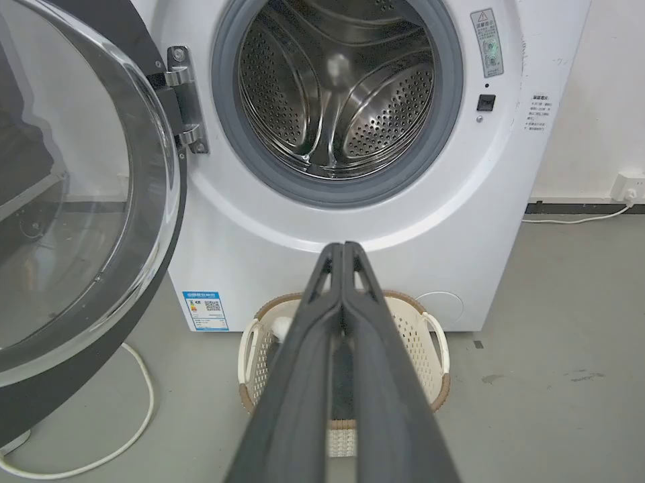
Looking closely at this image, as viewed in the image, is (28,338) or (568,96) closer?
(28,338)

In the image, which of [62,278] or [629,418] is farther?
[629,418]

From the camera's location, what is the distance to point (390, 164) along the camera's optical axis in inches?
19.51

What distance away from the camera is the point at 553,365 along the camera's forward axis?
612mm

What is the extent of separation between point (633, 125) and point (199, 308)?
1.307m

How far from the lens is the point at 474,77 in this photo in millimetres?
408

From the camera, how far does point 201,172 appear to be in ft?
1.667

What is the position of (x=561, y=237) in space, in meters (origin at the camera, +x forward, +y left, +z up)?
(0.956, -0.751, 0.012)

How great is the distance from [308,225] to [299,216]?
22 mm

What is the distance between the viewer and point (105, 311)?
1.012 ft

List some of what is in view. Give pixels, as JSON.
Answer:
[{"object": "door", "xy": [37, 201]}]

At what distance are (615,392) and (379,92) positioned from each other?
2.584 ft

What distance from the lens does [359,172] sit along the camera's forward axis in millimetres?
512

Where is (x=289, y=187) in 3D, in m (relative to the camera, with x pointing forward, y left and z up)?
(0.519, 0.051, 0.085)

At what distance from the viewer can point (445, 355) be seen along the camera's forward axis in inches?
18.03

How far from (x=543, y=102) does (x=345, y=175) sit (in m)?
0.293

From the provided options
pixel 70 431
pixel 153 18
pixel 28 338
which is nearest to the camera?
pixel 28 338

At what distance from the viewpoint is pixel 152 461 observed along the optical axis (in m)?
0.524
